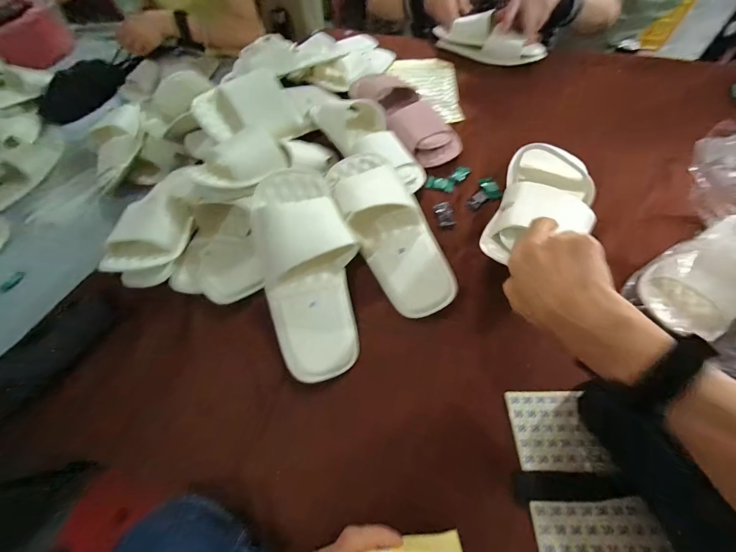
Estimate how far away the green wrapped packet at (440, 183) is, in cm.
50.8
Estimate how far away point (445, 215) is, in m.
0.471
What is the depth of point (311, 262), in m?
0.367
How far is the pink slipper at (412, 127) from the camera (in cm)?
56.1
